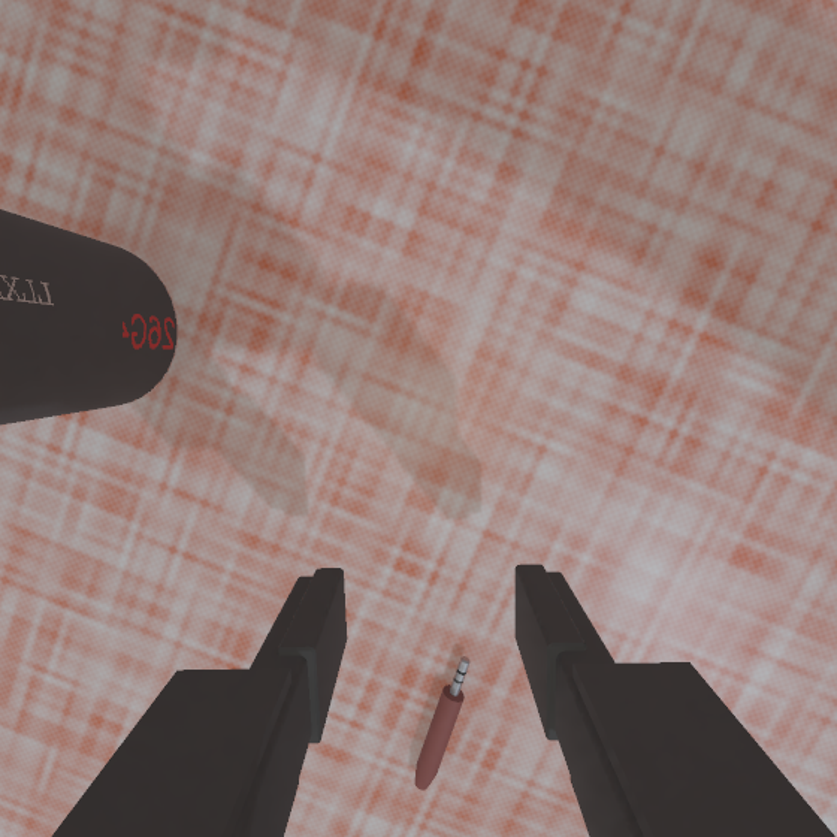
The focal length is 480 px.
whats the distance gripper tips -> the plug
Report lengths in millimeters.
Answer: Roughly 69mm.
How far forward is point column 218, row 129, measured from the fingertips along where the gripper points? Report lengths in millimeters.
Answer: Roughly 42mm.
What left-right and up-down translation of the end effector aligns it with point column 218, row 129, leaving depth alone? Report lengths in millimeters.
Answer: Left by 67mm, then up by 137mm.
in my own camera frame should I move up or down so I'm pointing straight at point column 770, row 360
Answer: Up.
